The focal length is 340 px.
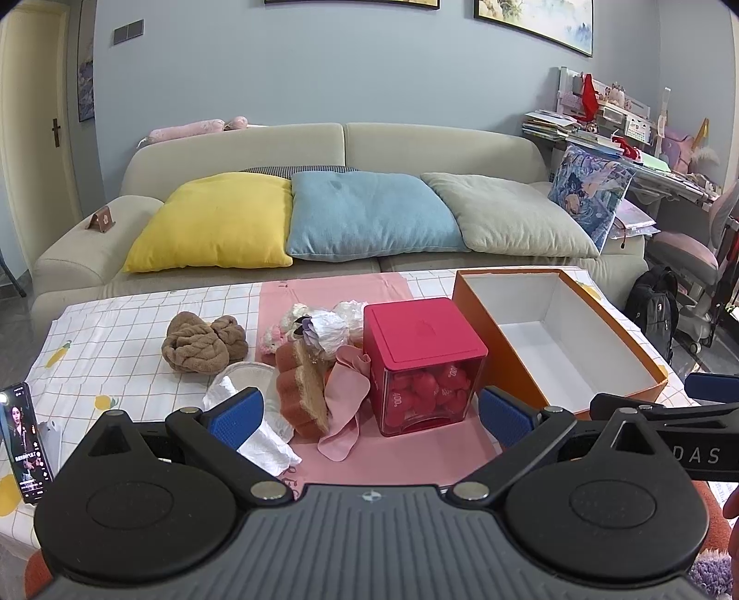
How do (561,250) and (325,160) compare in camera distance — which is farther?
(325,160)

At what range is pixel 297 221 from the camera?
0.75 meters

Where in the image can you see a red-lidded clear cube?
(423,365)

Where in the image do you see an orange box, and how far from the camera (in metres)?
[559, 332], 0.552 metres

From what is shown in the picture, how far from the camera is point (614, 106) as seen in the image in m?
1.24

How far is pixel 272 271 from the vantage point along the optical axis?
0.74 m

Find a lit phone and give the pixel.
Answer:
(26, 439)

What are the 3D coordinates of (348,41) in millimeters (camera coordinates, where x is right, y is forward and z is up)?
(-105, 1171, 1173)

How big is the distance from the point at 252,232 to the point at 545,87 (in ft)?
5.60

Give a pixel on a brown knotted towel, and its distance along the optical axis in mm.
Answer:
[203, 343], 447 mm

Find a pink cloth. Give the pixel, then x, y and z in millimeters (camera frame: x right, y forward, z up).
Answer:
[344, 406], at (-33, 399, -118)

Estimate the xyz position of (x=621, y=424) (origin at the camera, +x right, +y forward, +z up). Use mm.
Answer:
(71, 75, -33)

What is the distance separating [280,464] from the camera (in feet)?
1.06

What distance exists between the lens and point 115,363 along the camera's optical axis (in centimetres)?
46.1

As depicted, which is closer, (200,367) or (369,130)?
(200,367)

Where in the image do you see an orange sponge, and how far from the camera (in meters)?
(303, 393), 0.358 meters

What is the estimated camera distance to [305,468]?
0.36 meters

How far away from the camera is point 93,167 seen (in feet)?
5.91

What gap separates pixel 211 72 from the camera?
3.711 ft

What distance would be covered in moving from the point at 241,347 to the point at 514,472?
480mm

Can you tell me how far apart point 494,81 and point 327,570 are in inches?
73.34

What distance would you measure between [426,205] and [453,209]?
82 millimetres

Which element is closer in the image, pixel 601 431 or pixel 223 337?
pixel 601 431
